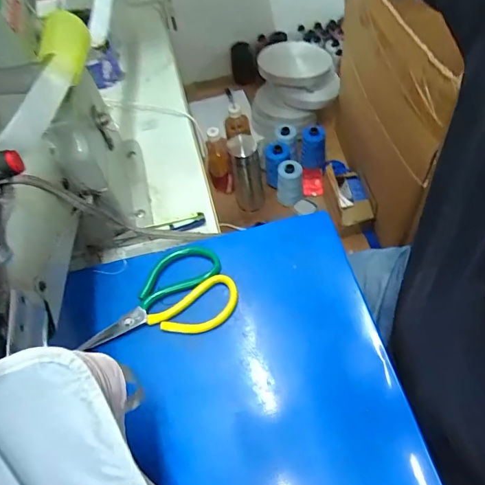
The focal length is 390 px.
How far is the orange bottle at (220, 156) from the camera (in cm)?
100.4
